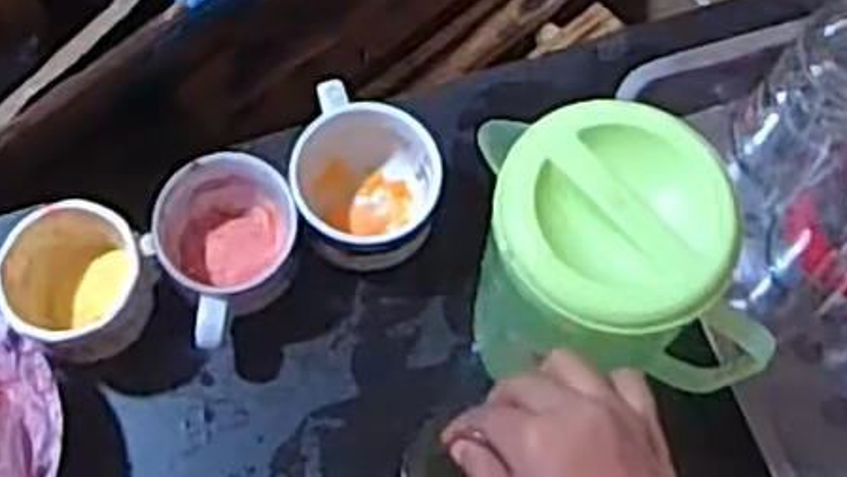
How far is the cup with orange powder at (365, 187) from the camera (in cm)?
71.8
